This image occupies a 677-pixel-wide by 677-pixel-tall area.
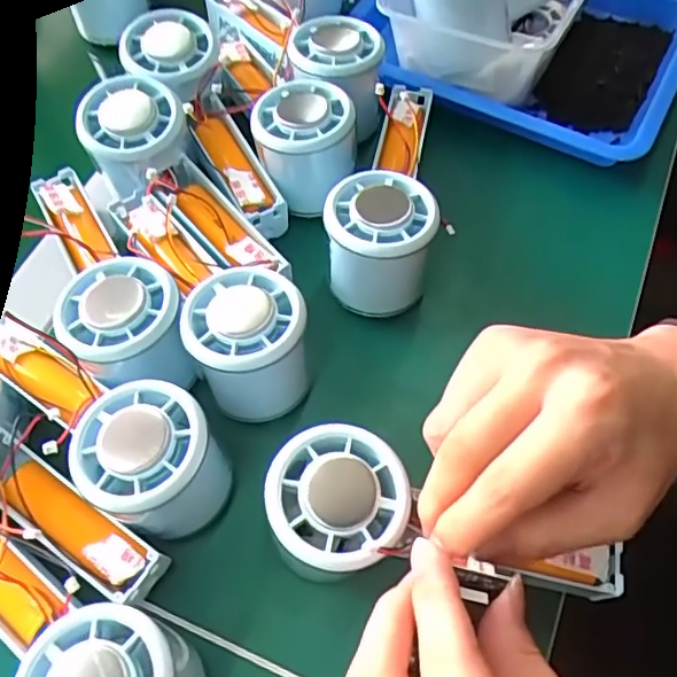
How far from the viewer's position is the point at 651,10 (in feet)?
1.563

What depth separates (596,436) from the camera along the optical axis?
0.219 metres

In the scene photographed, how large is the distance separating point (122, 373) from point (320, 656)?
0.515 ft

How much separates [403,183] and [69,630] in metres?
0.252

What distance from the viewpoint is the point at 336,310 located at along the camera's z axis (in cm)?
36.5

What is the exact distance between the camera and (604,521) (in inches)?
9.29

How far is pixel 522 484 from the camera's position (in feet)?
0.729

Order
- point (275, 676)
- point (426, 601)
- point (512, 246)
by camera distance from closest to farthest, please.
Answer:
point (426, 601)
point (275, 676)
point (512, 246)

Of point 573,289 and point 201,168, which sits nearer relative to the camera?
point 201,168

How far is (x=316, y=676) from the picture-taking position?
284 millimetres

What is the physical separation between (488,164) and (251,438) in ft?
0.887

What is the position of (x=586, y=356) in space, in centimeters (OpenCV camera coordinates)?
(9.0, 0.6, 23.7)

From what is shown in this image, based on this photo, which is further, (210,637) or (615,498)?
(210,637)

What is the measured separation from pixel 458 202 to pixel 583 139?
0.133m

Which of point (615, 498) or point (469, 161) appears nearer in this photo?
point (615, 498)

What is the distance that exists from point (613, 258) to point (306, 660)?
1.317 ft

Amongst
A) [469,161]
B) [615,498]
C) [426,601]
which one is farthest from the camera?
[469,161]

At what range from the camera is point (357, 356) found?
35.4 centimetres

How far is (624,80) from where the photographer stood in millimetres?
437

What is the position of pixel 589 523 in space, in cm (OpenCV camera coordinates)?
(9.1, 6.7, 23.6)

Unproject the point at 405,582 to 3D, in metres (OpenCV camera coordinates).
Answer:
(0.024, 0.087, 0.232)

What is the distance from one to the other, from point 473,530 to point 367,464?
0.179 feet

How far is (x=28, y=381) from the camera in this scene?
322mm
